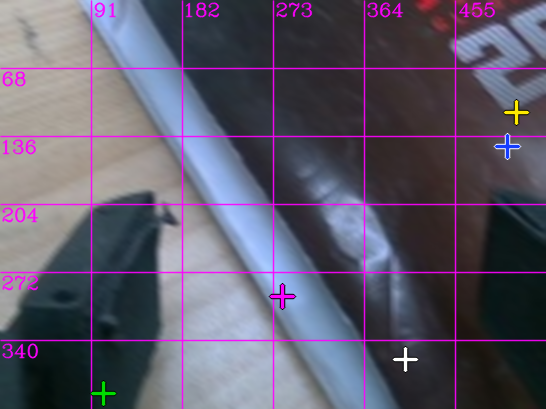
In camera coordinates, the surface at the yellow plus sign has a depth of 14.2 cm.
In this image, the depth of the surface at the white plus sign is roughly 10.7 cm.
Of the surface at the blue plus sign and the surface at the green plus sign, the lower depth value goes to the surface at the green plus sign.
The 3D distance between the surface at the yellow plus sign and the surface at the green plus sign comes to 11.3 cm.
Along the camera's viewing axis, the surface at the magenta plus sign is 12.2 cm out.
